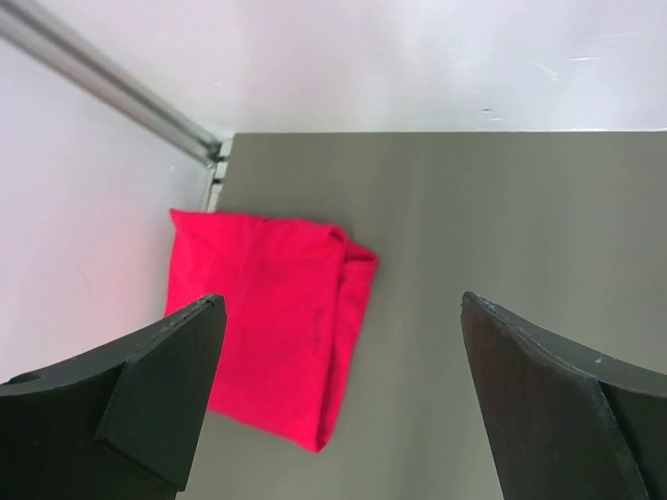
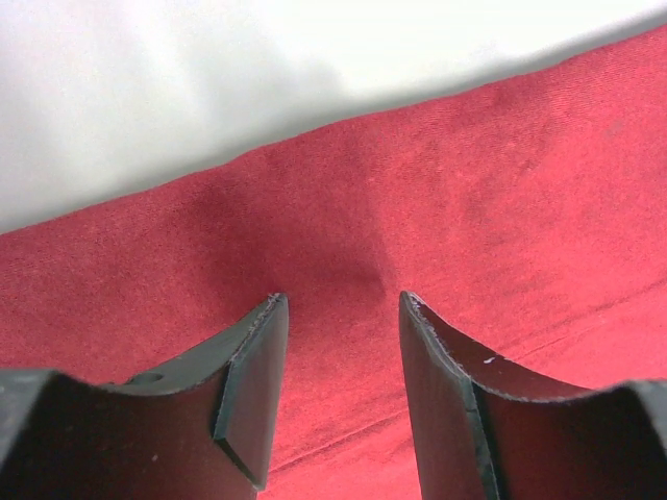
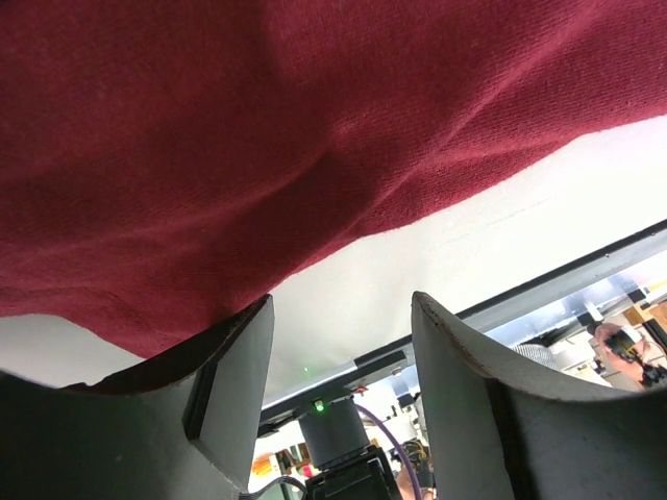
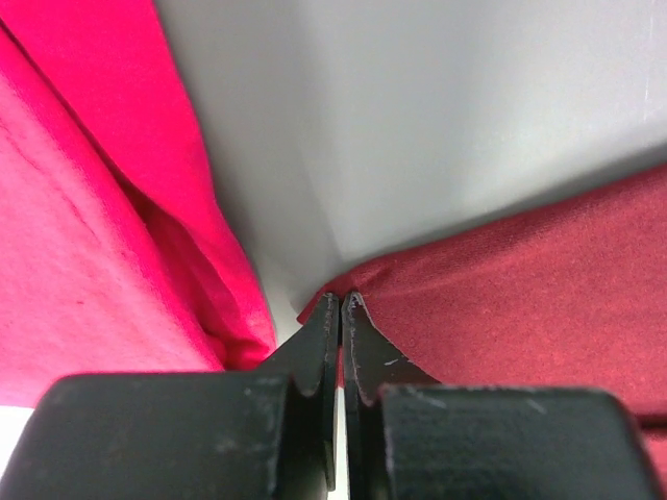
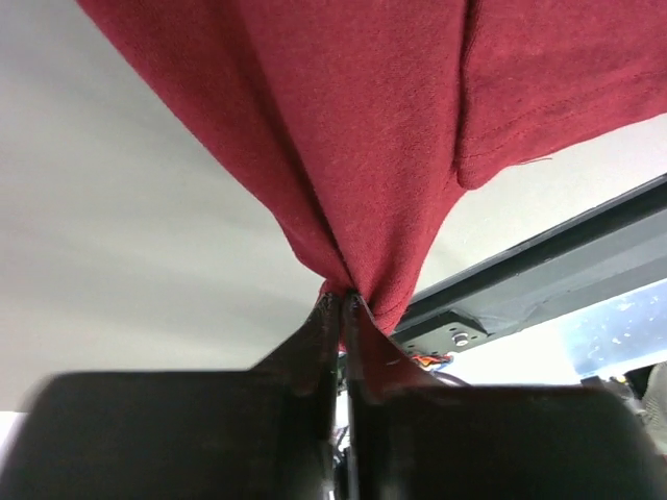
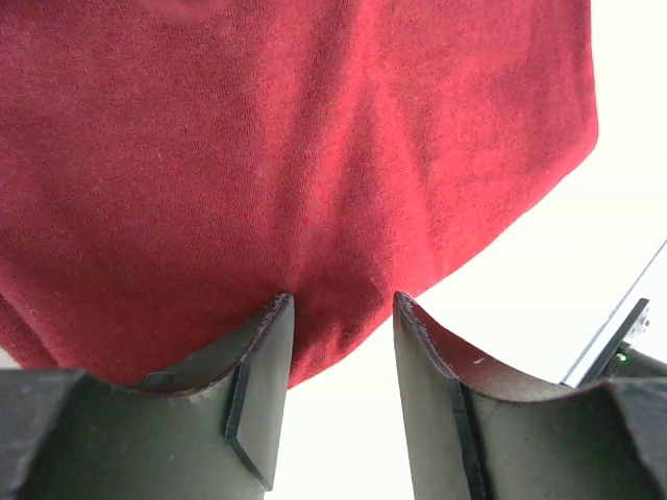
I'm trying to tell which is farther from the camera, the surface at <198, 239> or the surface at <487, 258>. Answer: The surface at <487, 258>.
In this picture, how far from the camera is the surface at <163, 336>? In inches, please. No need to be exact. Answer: 5 inches.
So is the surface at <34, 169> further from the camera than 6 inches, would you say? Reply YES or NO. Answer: NO.
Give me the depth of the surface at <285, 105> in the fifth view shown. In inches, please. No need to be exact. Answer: 5 inches.
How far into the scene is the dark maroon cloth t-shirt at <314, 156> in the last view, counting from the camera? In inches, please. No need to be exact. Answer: 5 inches.
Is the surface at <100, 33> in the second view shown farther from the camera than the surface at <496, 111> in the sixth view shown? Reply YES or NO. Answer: NO.
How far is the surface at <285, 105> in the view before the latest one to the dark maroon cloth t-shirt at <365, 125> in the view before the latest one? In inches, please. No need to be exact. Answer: 1 inch.
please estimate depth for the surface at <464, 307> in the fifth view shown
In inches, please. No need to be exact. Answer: 12 inches.
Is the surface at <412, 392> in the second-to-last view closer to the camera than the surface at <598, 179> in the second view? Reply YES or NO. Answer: YES.
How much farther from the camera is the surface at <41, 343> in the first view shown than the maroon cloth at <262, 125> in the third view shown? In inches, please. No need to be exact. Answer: 11 inches.
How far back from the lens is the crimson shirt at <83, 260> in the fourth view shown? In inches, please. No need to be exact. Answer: 5 inches.
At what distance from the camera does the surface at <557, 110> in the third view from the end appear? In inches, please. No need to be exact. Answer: 4 inches.
